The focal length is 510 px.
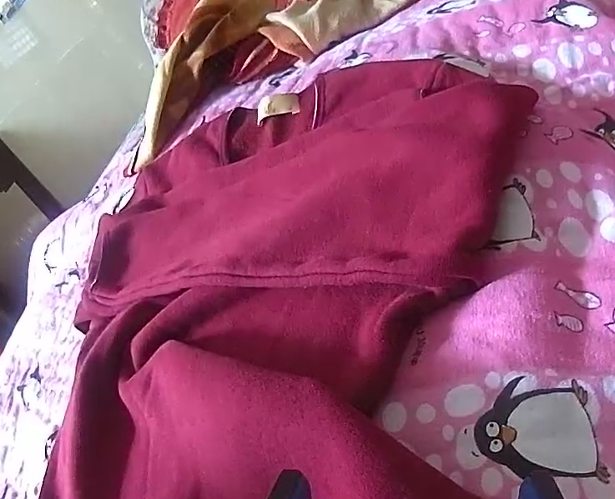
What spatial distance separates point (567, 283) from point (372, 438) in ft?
0.429

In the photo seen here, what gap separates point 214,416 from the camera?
25.1 cm

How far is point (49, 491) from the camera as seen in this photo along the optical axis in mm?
330

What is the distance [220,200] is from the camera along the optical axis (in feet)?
1.409

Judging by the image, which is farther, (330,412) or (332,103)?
(332,103)

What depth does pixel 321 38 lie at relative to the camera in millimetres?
522

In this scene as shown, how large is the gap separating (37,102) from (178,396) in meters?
1.807

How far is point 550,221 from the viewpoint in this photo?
261mm

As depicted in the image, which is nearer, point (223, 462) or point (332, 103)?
point (223, 462)

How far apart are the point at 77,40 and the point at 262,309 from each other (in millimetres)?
1606

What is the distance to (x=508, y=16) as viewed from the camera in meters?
0.383

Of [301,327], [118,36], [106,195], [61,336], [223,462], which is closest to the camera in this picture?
[223,462]

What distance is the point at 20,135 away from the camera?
1782mm

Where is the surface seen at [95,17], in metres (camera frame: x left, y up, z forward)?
(0.703, 0.770, 1.447)

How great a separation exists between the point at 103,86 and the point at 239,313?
1.595m

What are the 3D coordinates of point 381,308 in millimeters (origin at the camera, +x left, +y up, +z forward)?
(-38, -30, 260)

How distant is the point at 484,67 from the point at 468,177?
138 millimetres

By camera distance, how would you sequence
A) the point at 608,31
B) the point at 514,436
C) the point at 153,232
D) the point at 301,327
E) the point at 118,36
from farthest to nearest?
the point at 118,36 → the point at 153,232 → the point at 608,31 → the point at 301,327 → the point at 514,436

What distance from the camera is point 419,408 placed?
0.223 m

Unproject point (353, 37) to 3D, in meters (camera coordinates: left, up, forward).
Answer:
(-0.040, 0.231, 0.523)

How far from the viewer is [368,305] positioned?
0.267 metres

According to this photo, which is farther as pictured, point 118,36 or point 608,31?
point 118,36

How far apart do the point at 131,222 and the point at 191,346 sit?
8.46 inches
